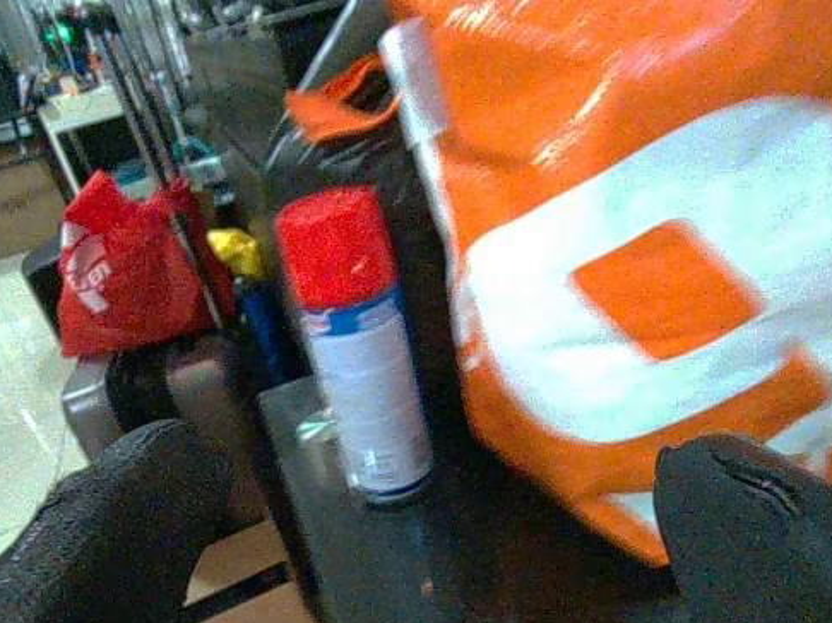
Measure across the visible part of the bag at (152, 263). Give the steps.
Real size ≈ 22.0 cm
Endpoints: (60, 263), (219, 263)
Size in the image = 219 − 60 = 159 px
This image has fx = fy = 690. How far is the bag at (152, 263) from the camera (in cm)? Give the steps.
Distance from the camera = focal length × real size / size in the image = 690 × 22.0 / 159 = 95.5 cm
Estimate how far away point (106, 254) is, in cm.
93.8
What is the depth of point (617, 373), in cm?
33.8
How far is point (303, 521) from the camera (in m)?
0.51
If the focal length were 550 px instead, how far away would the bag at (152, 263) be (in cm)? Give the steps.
Distance from the camera = focal length × real size / size in the image = 550 × 22.0 / 159 = 76.1 cm
